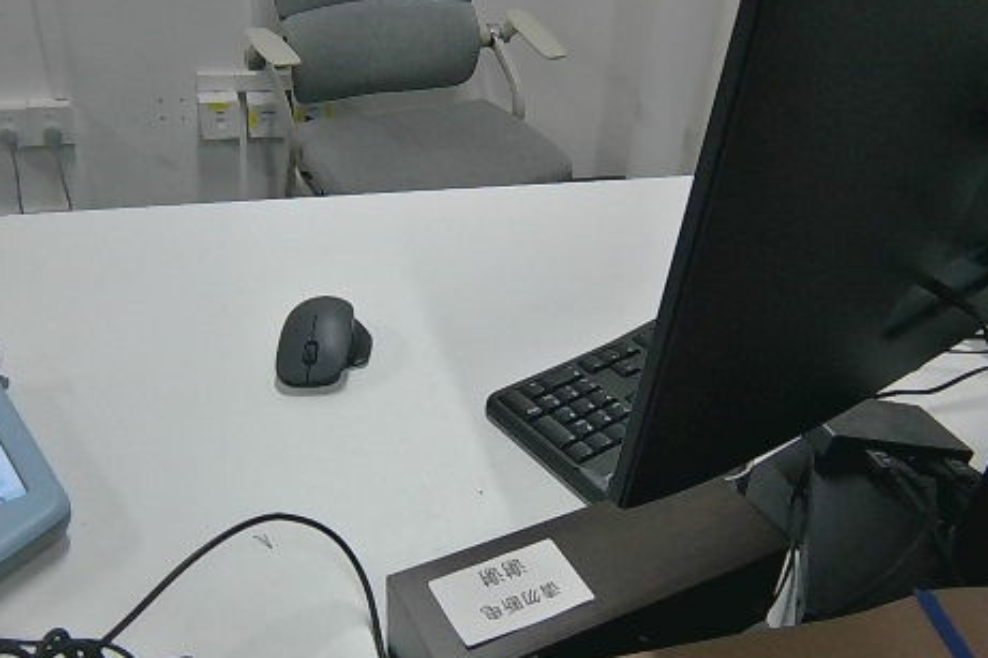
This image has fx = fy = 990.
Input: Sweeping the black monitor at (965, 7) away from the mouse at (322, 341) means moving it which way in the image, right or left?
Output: right
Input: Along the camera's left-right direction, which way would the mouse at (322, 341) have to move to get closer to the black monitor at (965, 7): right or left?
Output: right
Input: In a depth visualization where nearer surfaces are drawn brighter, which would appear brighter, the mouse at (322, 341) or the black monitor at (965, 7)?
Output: the black monitor
